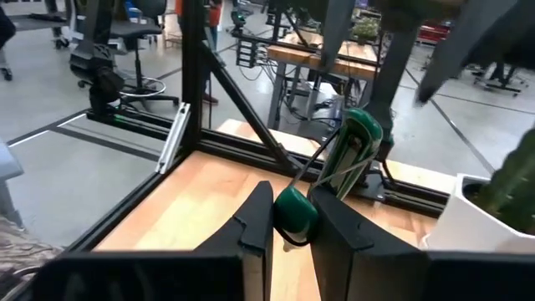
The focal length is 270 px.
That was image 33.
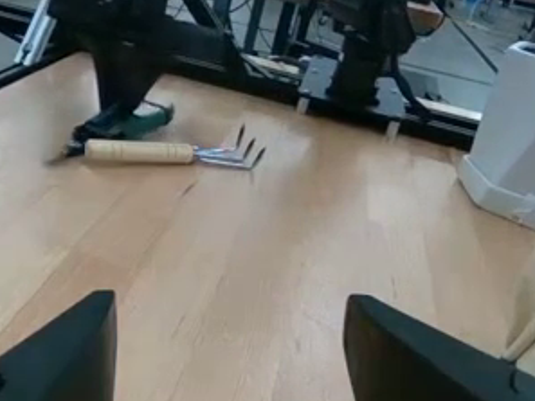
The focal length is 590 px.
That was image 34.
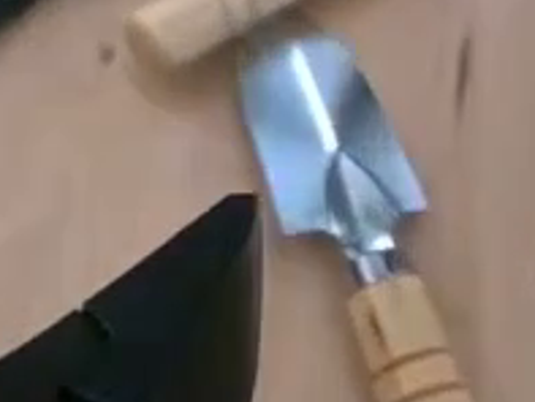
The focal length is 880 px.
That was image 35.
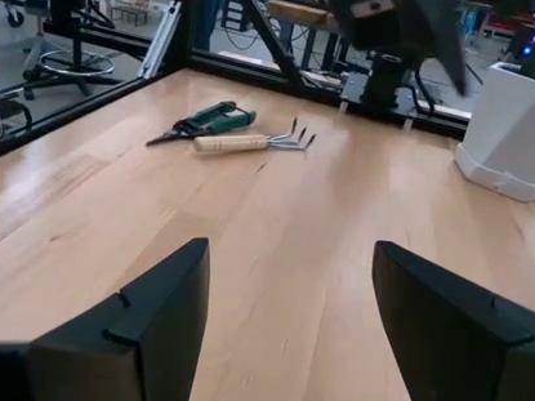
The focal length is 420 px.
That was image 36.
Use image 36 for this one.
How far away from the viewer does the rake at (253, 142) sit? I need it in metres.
0.496
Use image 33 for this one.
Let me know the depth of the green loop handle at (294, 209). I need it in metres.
0.089
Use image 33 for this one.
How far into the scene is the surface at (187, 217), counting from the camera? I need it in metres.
0.441
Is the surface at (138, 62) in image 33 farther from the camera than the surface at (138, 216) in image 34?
Yes
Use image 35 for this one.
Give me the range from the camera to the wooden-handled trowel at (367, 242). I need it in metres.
0.188
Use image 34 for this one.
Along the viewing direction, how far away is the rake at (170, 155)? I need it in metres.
0.492
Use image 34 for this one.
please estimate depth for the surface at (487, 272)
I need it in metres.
0.467
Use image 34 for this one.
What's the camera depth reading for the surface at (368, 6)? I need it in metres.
0.649
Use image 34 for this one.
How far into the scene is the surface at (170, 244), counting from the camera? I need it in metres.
0.392
